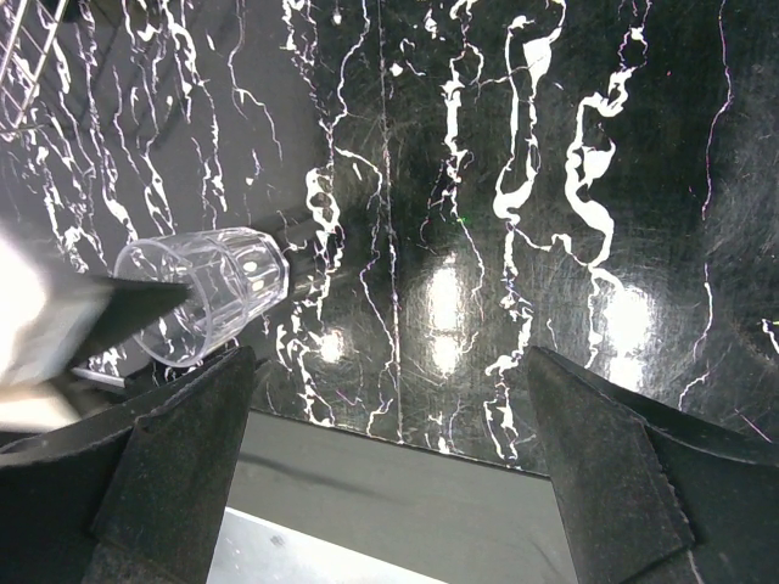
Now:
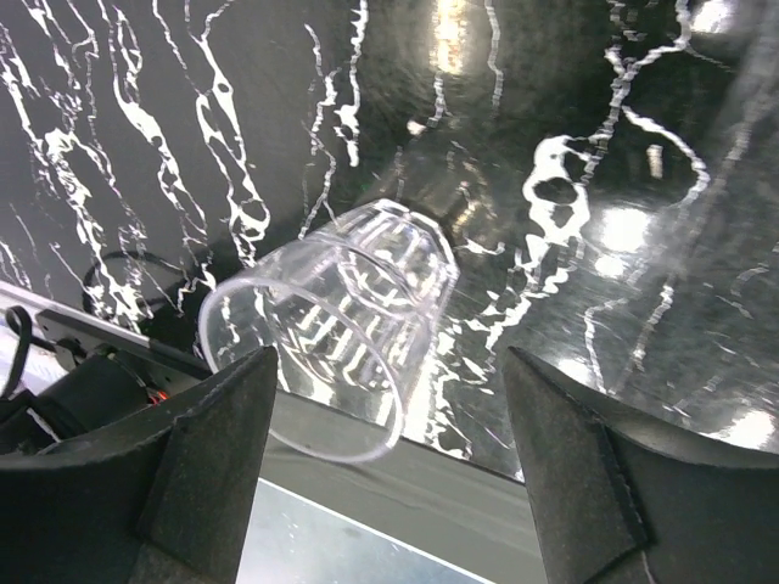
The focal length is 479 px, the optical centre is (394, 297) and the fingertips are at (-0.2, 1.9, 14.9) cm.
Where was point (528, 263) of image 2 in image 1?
[321, 249]
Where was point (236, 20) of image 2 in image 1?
[161, 142]
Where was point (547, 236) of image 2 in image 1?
[325, 229]
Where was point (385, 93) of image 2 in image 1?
[233, 165]
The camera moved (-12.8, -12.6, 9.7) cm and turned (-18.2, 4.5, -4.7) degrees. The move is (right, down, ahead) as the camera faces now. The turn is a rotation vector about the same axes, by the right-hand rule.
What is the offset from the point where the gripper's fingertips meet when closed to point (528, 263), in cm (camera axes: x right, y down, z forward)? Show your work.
Same point in image 1: (321, 249)
Lens distortion: small
With the camera's turn undone = (321, 249) rotated by (18.2, -4.5, 4.7) degrees = (285, 74)
Parallax in x = 285 - 528 = -243 px
Pixels from centre = 285 - 394 = -109 px
Depth = (focal length · move right - pixels from centre · move ahead) / parallax = (479 · (-12.8) - (-109) · 9.7) / (-243) = (-6131.2 - (-1057.3)) / (-243) = -5073.9 / (-243) = 20.9 cm
Right of the camera = (x - centre x) · depth / focal length = (528 - 394) · 20.9 / 479 = 5.8 cm
Down from the camera = (y - centre y) · depth / focal length = (263 - 297) · 20.9 / 479 = -1.5 cm
From the fingertips = (right, down, depth) - fingertips = (5.8, -1.5, 20.9) - (-0.2, 1.9, 14.9) = (6.0, -3.4, 6.0) cm
Between the fingers? no
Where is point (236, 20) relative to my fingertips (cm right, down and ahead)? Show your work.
Same point in image 1: (161, 142)
Lens distortion: small
With the camera's turn undone = (161, 142) rotated by (18.2, -4.5, 4.7) degrees = (85, -93)
Parallax in x = 85 - 236 = -151 px
Pixels from centre = 85 - 394 = -309 px
Depth = (focal length · move right - pixels from centre · move ahead) / parallax = (479 · (-12.8) - (-309) · 9.7) / (-151) = (-6131.2 - (-2997.3)) / (-151) = -3133.9 / (-151) = 20.8 cm
Right of the camera ≈ -6.9 cm
Down from the camera ≈ -12.3 cm
From the fingertips = (right, down, depth) - fingertips = (-6.9, -12.3, 20.8) - (-0.2, 1.9, 14.9) = (-6.7, -14.2, 5.9) cm
Between the fingers? no
